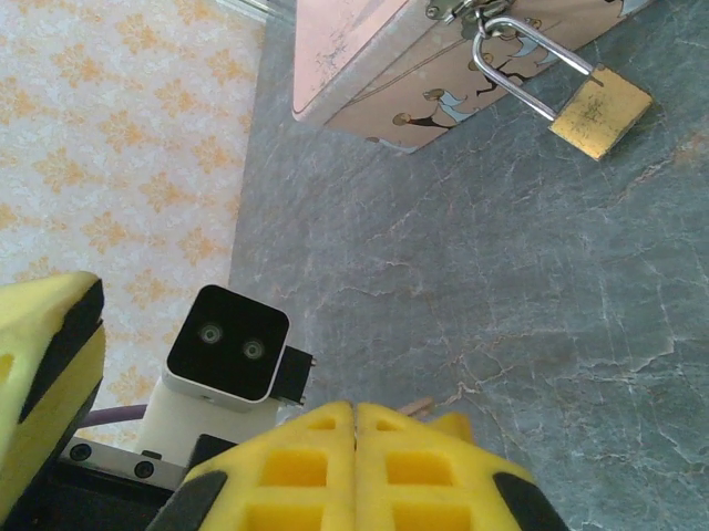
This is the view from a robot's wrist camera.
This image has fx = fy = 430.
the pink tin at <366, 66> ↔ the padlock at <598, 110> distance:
0.106 m.
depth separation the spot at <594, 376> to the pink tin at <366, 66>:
0.032 m.
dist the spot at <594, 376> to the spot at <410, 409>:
0.119 m.
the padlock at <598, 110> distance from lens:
0.172 m.
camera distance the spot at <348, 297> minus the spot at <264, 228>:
-0.174 m.
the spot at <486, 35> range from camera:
0.180 m.
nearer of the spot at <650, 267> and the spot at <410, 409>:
The spot at <650, 267>.
